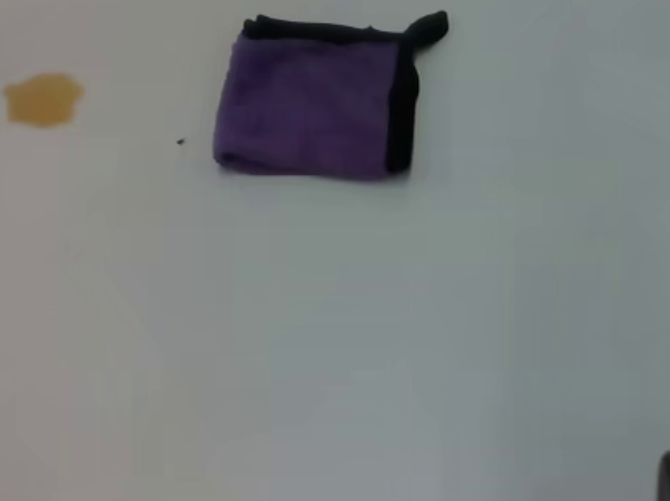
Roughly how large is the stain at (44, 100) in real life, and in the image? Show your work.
True size: about 4.2 cm
Edges: (5, 100), (78, 100)
Size in pixels = 78 - 5 = 73 px
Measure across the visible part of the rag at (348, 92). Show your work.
True size: about 11.3 cm
Edges: (224, 84), (417, 97)
Size in pixels = sqrt((417 - 224)^2 + (97 - 84)^2) = 193 px
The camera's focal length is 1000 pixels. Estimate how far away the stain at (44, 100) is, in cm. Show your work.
Depth = focal length * true size / size in pixels = 1000 * 4.2 / 73 = 57.5 cm
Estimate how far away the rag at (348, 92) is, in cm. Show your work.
Depth = focal length * true size / size in pixels = 1000 * 11.3 / 193 = 58.5 cm
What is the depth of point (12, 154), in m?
0.58
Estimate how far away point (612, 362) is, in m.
0.52
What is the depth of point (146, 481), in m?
0.48
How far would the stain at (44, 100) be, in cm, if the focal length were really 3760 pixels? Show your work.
Depth = focal length * true size / size in pixels = 3760 * 4.2 / 73 = 216.3 cm
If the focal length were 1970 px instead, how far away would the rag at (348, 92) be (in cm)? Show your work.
Depth = focal length * true size / size in pixels = 1970 * 11.3 / 193 = 115.3 cm
